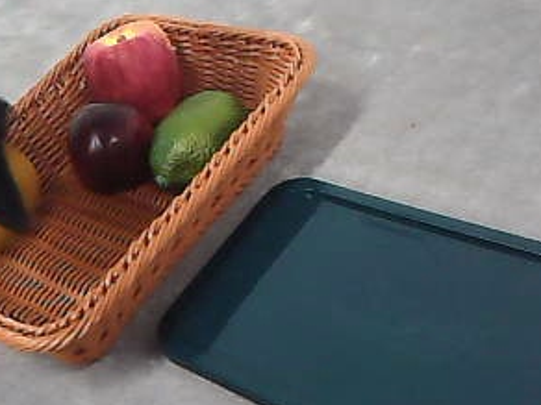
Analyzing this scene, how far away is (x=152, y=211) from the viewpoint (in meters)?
0.568

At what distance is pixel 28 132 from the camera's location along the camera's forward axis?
1.952ft

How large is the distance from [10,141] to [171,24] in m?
0.149

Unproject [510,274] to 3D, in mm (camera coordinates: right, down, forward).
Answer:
(133, 41, 485)

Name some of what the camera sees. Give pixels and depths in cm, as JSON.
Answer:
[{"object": "tabletop", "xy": [451, 19], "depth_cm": 68.1}]

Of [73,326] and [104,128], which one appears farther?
[104,128]

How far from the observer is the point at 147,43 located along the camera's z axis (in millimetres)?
599

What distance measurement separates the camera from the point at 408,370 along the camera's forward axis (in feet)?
1.472

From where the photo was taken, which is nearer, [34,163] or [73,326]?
[73,326]

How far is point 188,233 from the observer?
527 millimetres

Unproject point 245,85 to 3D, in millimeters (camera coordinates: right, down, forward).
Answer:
(-19, -83, 614)

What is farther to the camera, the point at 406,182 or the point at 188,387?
the point at 406,182

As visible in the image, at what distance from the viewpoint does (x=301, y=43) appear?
583 millimetres

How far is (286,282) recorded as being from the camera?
1.670ft

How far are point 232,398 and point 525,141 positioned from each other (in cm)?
25.7

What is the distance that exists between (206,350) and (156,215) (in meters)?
0.122

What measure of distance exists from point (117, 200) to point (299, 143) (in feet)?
0.443

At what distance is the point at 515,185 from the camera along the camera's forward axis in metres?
0.539
